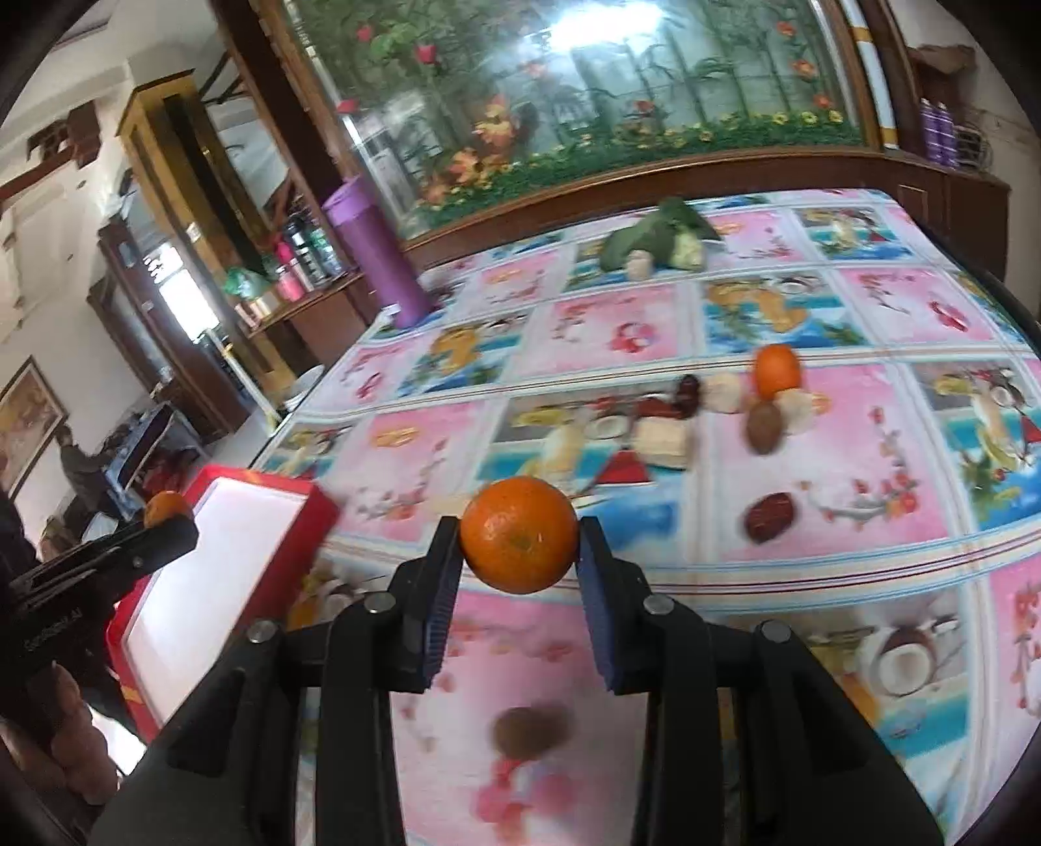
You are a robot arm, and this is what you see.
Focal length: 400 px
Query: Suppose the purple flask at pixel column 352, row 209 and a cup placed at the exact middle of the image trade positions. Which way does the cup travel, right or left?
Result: left
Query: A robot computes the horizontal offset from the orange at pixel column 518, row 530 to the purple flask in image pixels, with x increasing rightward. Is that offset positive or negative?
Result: negative
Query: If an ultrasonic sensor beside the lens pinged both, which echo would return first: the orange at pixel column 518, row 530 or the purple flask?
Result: the orange
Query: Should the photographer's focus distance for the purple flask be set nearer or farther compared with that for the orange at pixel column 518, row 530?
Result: farther
